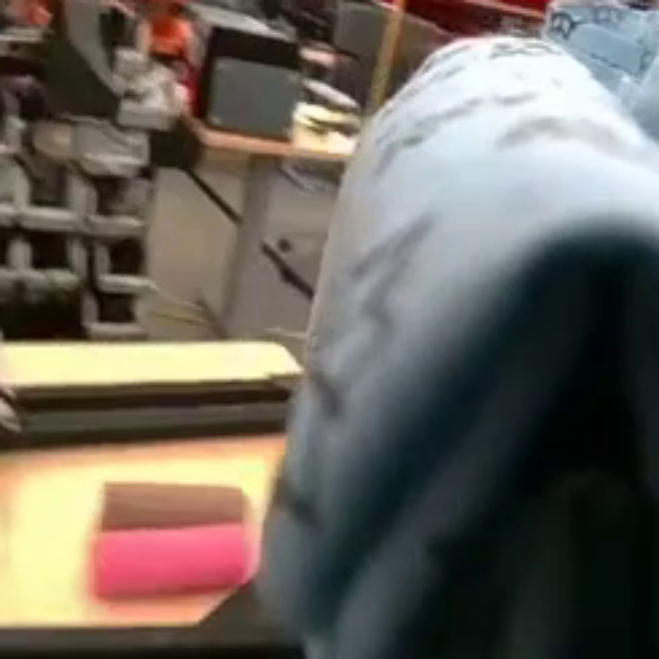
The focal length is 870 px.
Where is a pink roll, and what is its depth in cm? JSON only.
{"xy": [146, 560], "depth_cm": 56.5}
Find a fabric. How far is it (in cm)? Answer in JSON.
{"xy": [649, 601], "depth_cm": 6.0}
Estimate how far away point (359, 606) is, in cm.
6.1
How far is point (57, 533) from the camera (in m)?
0.606
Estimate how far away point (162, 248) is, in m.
3.403
